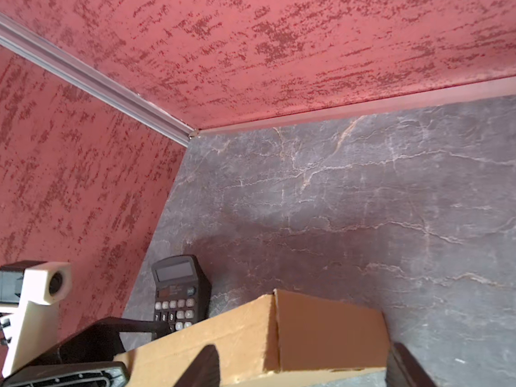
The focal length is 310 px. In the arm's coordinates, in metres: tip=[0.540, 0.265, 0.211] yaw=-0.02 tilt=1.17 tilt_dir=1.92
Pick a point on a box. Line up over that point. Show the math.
Box: pixel (292, 340)
Spot straight below the gripper: (468, 378)
Offset right in the picture ≈ -0.057 m
Offset up in the picture ≈ 0.018 m
Picture right, in the arm's axes = (cos(yaw), sin(yaw)) = (cos(-0.02), sin(-0.02)) = (1.000, -0.020)
Picture up, in the arm's axes = (-sin(yaw), cos(yaw)) = (0.020, 1.000)
Move = offset right * picture right + offset up * picture up = -0.057 * (1.000, -0.020) + 0.018 * (0.020, 1.000) = (-0.057, 0.019) m
Target = tip + move = (0.540, 0.265) + (-0.057, 0.019) = (0.483, 0.284) m
Length of the move = sqrt((-0.057)^2 + 0.019^2) = 0.060 m
Lined up to begin with (within 0.02 m)? 0.060 >= 0.02, so no
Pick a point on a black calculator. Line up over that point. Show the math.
Black calculator: pixel (183, 287)
Spot straight below the gripper: (468, 378)
Offset right in the picture ≈ -0.344 m
Offset up in the picture ≈ 0.116 m
Picture right, in the arm's axes = (cos(yaw), sin(yaw)) = (cos(-0.02), sin(-0.02)) = (1.000, -0.020)
Picture up, in the arm's axes = (-sin(yaw), cos(yaw)) = (0.020, 1.000)
Move = offset right * picture right + offset up * picture up = -0.344 * (1.000, -0.020) + 0.116 * (0.020, 1.000) = (-0.342, 0.123) m
Target = tip + move = (0.540, 0.265) + (-0.342, 0.123) = (0.198, 0.388) m
Length of the move = sqrt((-0.342)^2 + 0.123^2) = 0.363 m
Lined up to begin with (within 0.02 m)? 0.363 >= 0.02, so no
